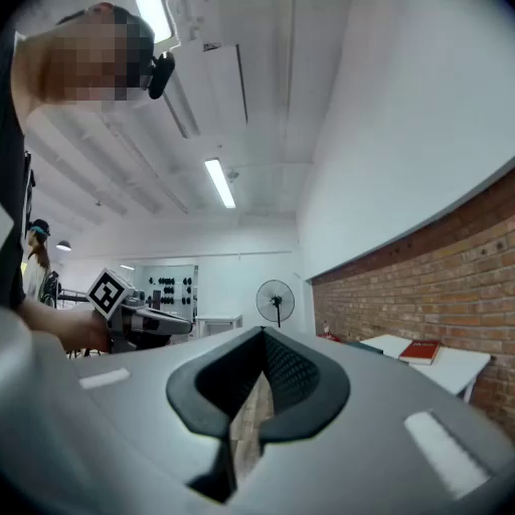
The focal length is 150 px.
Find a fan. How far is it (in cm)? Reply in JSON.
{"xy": [276, 301], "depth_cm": 279.4}
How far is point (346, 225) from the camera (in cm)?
137.9
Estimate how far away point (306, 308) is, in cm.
312.4
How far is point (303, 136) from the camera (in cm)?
176.2
